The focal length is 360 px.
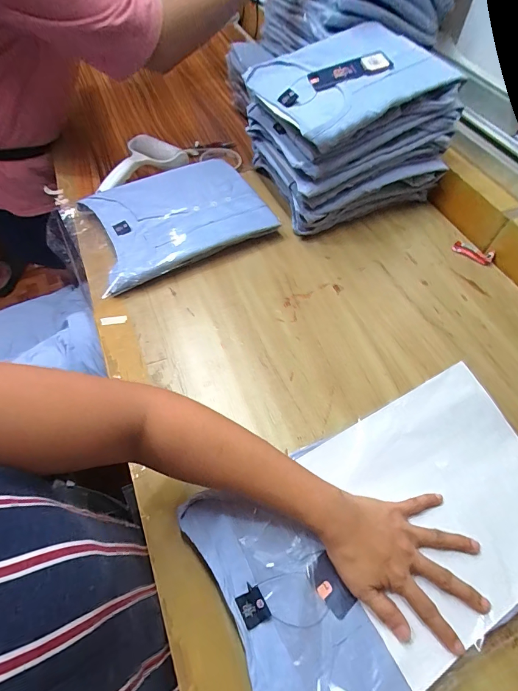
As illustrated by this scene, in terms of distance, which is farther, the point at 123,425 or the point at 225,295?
the point at 225,295

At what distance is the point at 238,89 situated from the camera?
2.614ft

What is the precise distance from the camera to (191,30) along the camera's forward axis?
0.552 meters

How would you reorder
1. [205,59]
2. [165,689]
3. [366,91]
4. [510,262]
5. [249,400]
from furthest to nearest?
1. [205,59]
2. [510,262]
3. [366,91]
4. [249,400]
5. [165,689]

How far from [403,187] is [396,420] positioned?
0.407 metres

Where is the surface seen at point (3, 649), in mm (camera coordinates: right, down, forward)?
(-106, 125, 148)

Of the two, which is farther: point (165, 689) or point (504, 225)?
point (504, 225)

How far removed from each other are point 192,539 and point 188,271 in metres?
0.372

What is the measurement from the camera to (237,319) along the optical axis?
50.9 cm

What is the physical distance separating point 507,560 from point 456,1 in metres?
0.849

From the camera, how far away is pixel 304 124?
465mm

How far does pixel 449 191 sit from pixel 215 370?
1.680 ft

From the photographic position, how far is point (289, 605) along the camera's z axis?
0.315 meters

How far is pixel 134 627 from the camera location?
0.839 ft

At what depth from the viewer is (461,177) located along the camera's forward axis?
0.589 m

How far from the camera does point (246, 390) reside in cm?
45.2

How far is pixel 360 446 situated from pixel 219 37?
112.0 cm

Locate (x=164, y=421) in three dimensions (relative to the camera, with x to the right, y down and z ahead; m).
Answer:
(-0.074, 0.060, 0.281)

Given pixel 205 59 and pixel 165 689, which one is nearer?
pixel 165 689

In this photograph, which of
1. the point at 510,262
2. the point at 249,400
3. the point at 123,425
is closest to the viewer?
the point at 123,425

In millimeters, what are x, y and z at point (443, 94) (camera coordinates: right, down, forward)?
(261, -356, 507)

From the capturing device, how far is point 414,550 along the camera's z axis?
1.059ft

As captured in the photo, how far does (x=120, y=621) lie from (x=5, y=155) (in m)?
0.833
